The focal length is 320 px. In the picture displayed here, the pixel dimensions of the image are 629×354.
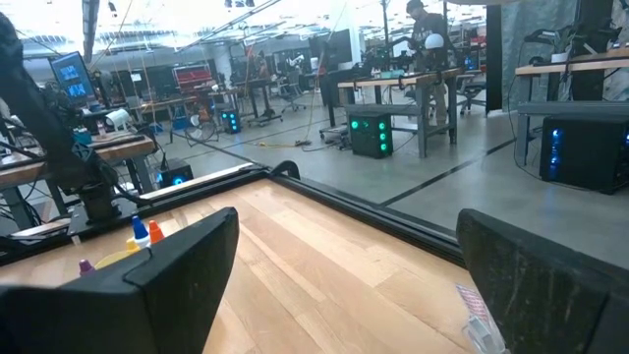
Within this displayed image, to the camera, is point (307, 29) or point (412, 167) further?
point (307, 29)

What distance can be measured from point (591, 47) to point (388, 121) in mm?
1600

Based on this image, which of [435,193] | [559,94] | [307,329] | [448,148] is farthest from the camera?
[448,148]

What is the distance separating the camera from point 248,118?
499.8cm

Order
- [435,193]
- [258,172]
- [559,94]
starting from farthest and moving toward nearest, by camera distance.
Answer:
[559,94], [435,193], [258,172]

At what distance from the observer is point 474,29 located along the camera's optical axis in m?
4.028

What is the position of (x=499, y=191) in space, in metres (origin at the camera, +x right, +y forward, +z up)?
(1.311, 2.246, -0.090)

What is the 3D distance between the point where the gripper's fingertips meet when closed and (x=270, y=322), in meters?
0.268

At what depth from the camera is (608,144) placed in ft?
6.638

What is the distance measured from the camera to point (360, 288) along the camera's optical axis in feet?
1.186

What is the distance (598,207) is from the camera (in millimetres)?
1866

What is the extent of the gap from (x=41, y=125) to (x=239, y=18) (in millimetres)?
4604

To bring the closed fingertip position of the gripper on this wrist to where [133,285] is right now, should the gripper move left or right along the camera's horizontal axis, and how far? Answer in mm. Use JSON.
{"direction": "left", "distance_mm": 45}

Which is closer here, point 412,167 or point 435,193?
point 435,193

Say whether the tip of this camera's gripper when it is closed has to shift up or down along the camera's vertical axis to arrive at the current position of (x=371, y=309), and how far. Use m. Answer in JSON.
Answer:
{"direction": "down", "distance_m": 0.117}

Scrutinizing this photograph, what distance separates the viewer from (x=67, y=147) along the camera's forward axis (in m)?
0.558

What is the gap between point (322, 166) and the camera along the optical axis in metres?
3.337

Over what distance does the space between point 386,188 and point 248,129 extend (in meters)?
2.845

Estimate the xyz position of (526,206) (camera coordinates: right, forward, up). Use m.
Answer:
(1.344, 2.010, -0.175)

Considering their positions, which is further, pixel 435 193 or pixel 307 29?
pixel 307 29

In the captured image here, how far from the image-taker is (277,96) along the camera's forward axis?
490.8cm

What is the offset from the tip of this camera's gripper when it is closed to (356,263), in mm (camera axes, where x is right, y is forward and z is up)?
(43, 301, -90)

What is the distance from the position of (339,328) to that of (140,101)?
452.3cm

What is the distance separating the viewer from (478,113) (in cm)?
451.0

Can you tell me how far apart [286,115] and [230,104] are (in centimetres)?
86.0

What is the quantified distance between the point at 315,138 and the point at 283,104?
1167 millimetres

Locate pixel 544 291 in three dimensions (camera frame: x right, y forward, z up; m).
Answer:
(0.051, 0.069, -0.025)
